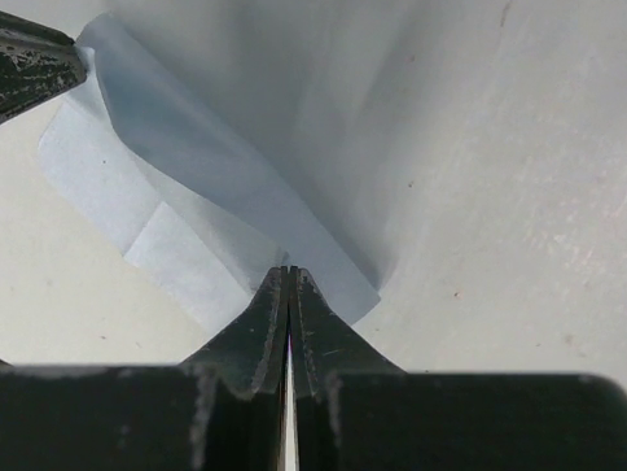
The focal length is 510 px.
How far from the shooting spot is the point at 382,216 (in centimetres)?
18.0

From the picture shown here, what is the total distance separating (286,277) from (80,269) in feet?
0.425

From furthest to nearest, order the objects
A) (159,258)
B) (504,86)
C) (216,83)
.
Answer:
(159,258) → (216,83) → (504,86)

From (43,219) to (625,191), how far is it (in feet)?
0.732

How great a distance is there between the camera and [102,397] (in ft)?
0.108

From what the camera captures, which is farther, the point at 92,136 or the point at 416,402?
the point at 92,136

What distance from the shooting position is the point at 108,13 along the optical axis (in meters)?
0.181

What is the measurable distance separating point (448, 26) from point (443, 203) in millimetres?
57

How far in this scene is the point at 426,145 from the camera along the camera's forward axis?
17.0cm

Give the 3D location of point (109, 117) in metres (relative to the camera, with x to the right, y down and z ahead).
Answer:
(-0.077, -0.045, 0.187)

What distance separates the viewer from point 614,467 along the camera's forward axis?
1.24 inches

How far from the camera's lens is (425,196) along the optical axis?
0.574ft

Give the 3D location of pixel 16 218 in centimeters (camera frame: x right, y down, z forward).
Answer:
(-13.3, -0.8, 22.0)

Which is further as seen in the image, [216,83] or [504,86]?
[216,83]

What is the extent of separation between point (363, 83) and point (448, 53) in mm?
28

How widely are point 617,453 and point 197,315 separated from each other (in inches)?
7.62

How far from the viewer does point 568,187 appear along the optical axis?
163 millimetres

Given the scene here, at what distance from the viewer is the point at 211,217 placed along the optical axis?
19.4 centimetres

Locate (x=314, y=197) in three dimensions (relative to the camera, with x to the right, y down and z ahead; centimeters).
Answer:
(0.0, -1.4, 18.4)

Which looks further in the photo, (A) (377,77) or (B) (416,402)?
(A) (377,77)

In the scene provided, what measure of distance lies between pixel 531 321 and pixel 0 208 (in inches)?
8.84

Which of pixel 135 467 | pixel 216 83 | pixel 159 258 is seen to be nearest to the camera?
pixel 135 467

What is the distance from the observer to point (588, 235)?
0.546ft
